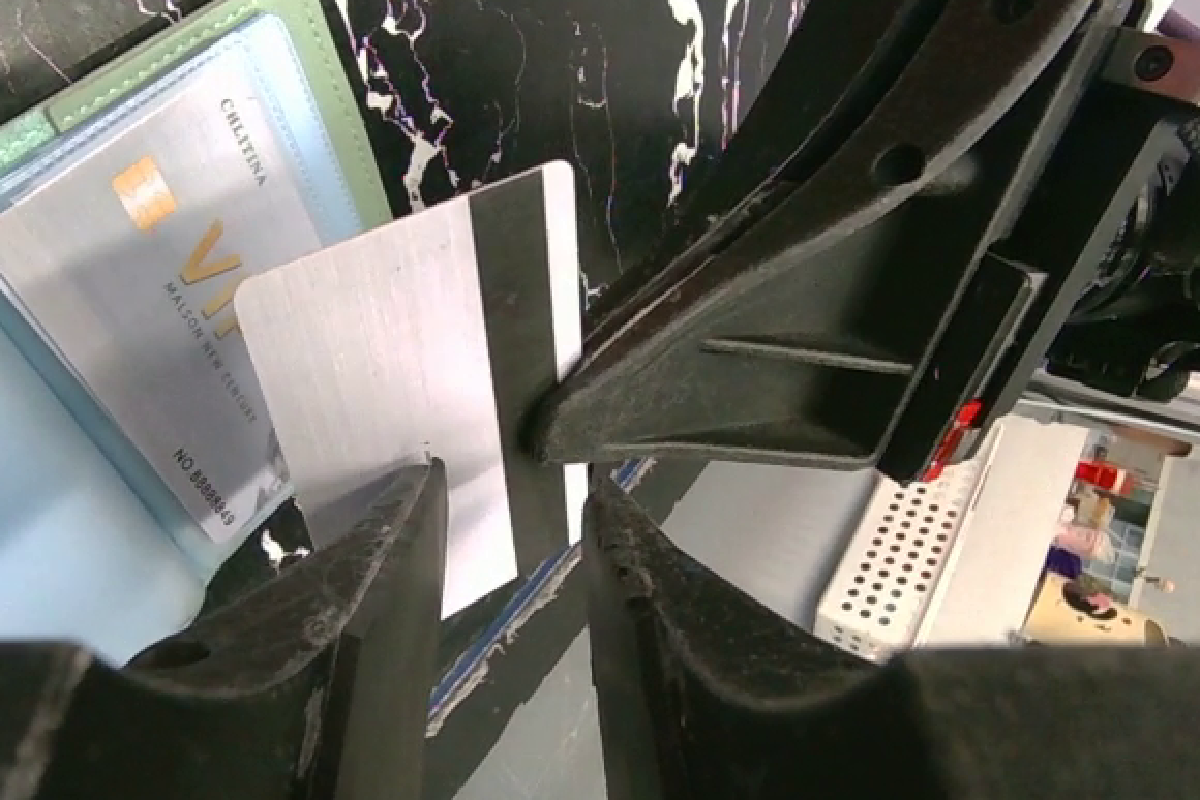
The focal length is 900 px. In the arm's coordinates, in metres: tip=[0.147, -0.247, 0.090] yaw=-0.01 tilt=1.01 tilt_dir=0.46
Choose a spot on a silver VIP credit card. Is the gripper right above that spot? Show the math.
Silver VIP credit card: pixel (141, 309)
Going straight down, the gripper lands at: (474, 463)
Gap right in the picture ≈ -0.020 m
Gap up in the picture ≈ 0.021 m
Picture right, in the arm's axes = (cos(yaw), sin(yaw)) = (cos(-0.01), sin(-0.01)) = (1.000, -0.010)
Picture up, in the arm's axes = (-sin(yaw), cos(yaw)) = (0.010, 1.000)
Move = gap right × picture right + gap up × picture up = -0.020 × (1.000, -0.010) + 0.021 × (0.010, 1.000) = (-0.020, 0.021) m
Target = tip + move = (0.147, -0.247) + (-0.020, 0.021) = (0.127, -0.226) m
Length of the move = √((-0.020)² + 0.021²) = 0.029 m
Lined up (within 0.02 m)? 0.029 ≥ 0.02, so no
